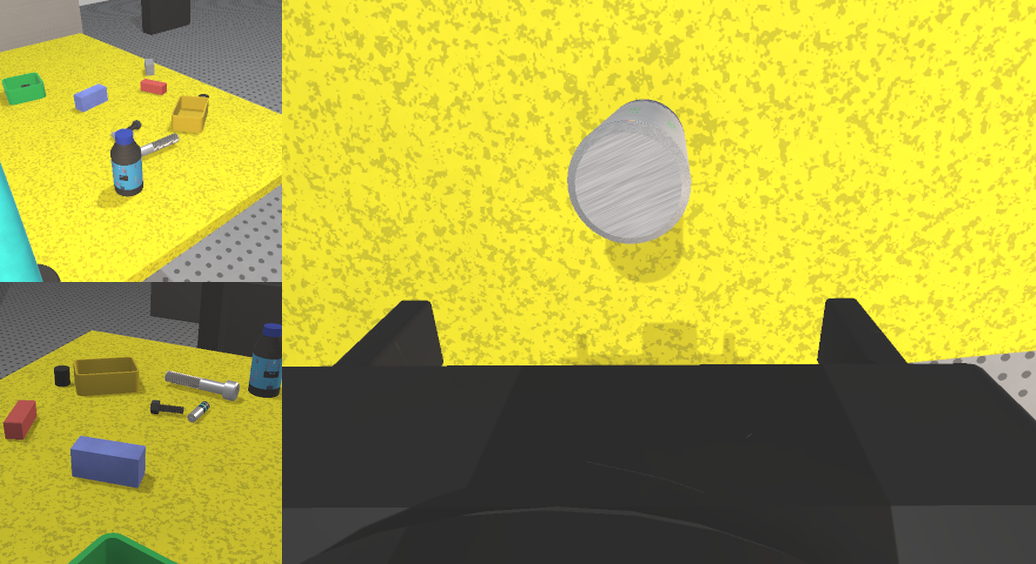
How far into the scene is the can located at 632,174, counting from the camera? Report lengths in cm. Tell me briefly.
About 21.0 cm from the camera.
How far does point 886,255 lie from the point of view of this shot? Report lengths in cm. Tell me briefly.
Roughly 36.2 cm from the viewpoint.
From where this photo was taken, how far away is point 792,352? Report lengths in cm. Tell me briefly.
Maybe 39.7 cm.
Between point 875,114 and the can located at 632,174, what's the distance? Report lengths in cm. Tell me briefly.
Somewhere around 19.9 cm.
